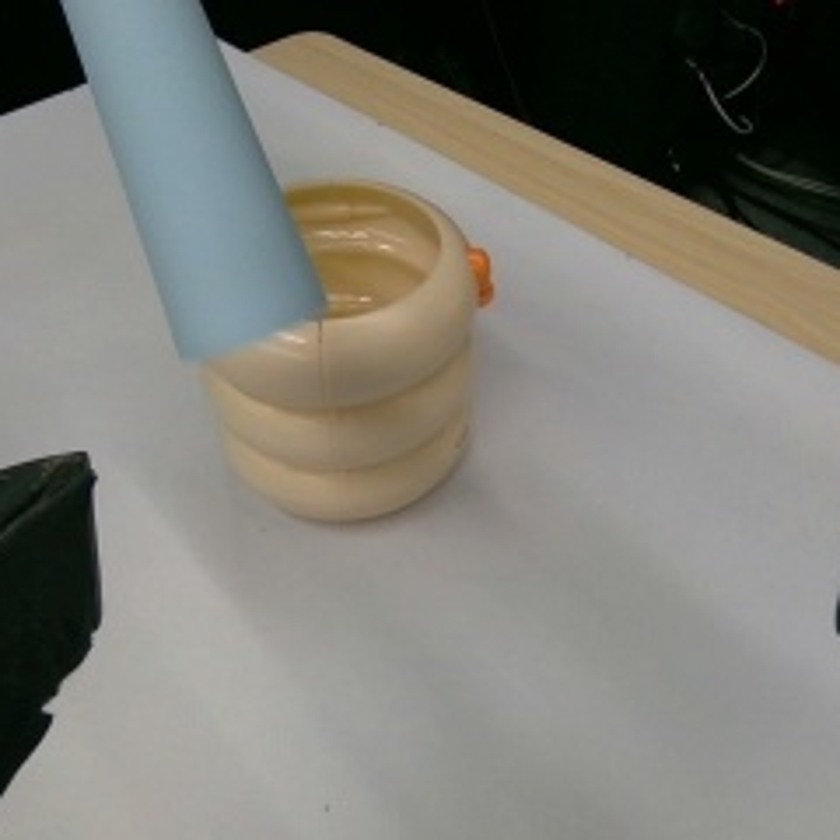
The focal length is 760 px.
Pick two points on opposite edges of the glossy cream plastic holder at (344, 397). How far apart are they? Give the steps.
Real size ≈ 12.4 cm
Edge pixels: (286, 509), (429, 205)
Size in the image = √((429 − 286)² + (509 − 205)²) = 336 px
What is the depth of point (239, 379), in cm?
24.6
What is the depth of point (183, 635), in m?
0.273
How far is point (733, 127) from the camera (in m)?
1.502
